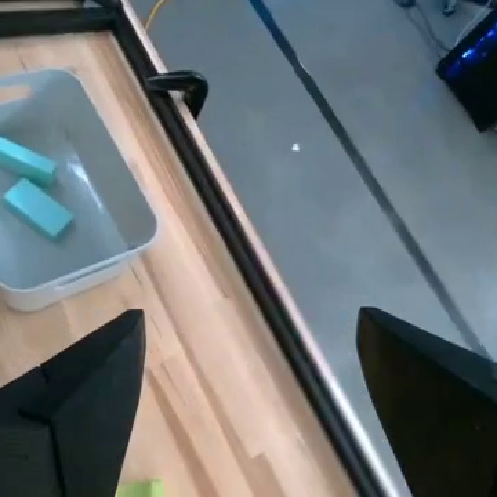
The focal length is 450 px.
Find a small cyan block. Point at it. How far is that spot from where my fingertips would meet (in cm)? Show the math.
Where the fingertips would meet: pixel (258, 325), depth ≈ 10.9 cm
Small cyan block: pixel (29, 202), depth ≈ 41.9 cm
Ahead = object depth − fingertip depth = 41.9 − 10.9 = 31.0 cm
Right of the fingertips ≈ -18.5 cm
Down from the fingertips ≈ -6.2 cm
Straight-line distance = √(ahead² + right² + down²) = √(31.0² + (-18.5)² + (-6.2)²) = 36.6 cm
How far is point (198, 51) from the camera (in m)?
1.907
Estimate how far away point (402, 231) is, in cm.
191.1
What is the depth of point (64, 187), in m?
0.454
